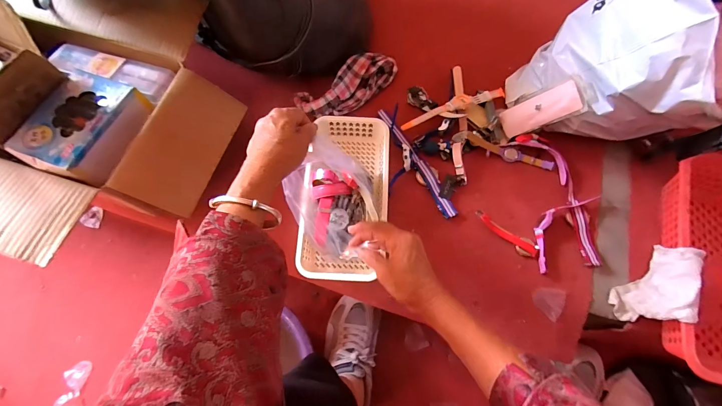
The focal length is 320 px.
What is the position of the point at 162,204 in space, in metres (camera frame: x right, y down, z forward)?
(-0.292, 0.002, 0.475)

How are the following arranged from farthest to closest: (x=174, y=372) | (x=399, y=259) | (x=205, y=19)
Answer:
(x=205, y=19) > (x=399, y=259) > (x=174, y=372)

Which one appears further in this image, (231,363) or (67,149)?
(67,149)

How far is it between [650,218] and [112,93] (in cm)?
85.7

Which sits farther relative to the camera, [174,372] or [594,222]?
[594,222]

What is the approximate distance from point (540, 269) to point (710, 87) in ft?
0.99

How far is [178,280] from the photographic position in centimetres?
21.3

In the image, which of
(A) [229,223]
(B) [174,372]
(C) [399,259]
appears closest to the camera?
(B) [174,372]

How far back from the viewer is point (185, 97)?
1.583ft

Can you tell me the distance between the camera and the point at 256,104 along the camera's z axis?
681 millimetres

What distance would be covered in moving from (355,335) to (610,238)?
465 mm

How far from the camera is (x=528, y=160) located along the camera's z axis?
0.57 metres

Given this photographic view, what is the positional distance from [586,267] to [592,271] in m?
0.01

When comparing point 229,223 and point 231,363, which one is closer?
point 231,363

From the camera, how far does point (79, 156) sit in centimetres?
42.0

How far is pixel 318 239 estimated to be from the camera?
0.47 m

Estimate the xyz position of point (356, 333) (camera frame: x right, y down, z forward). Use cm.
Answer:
(-0.9, 23.5, 58.3)

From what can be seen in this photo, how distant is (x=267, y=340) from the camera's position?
228mm

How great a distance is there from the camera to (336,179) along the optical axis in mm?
488

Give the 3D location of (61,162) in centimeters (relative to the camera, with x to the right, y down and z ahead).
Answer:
(-38.6, -5.3, 41.7)

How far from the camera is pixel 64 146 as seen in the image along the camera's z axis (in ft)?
1.41

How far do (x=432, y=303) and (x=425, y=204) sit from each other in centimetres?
23.6

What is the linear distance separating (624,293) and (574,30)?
41.4 centimetres
